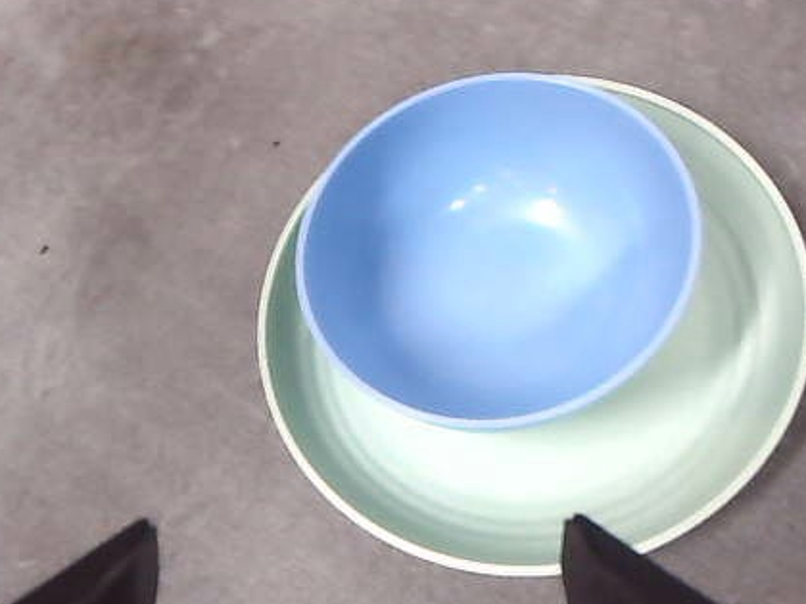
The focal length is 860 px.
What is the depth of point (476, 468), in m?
0.322
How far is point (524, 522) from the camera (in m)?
0.307
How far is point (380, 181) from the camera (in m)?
0.340
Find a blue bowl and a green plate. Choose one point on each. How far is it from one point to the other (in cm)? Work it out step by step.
Blue bowl: pixel (497, 255), depth ≈ 35.6 cm
Green plate: pixel (663, 451), depth ≈ 30.7 cm
Gap across the image ≈ 8.9 cm
Depth gap = 35.6 − 30.7 = 4.9 cm
Total distance = √(gap across the image² + depth gap²) = √(8.9² + 4.9²) = 10.2 cm
